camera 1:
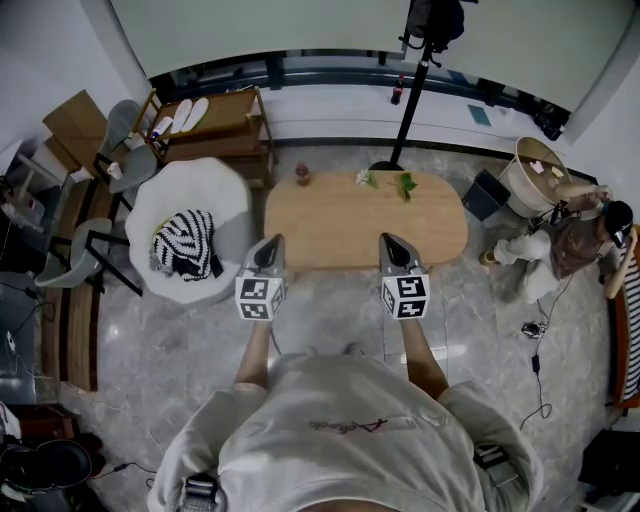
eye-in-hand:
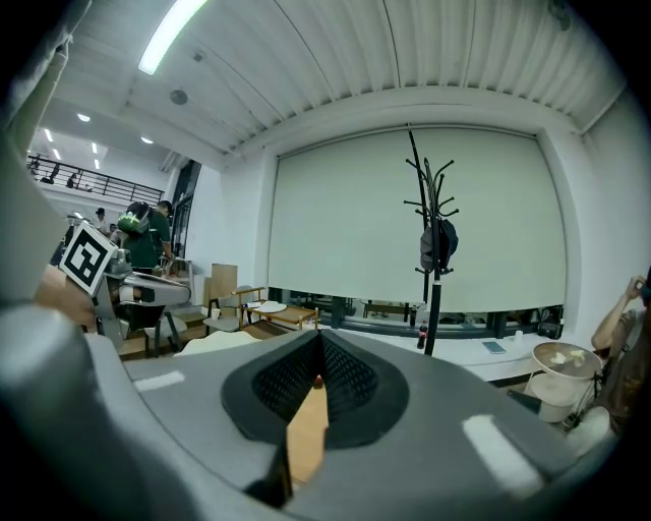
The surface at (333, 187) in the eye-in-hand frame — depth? around 163 centimeters
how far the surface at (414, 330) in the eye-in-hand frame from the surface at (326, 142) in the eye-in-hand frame around 233 centimeters
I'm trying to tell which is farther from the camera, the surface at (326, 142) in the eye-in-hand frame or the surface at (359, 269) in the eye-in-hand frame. the surface at (326, 142) in the eye-in-hand frame
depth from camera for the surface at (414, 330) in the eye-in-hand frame around 129 centimeters
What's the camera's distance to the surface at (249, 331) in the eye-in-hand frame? around 121 centimeters
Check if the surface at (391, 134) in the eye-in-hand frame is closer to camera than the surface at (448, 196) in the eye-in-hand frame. no
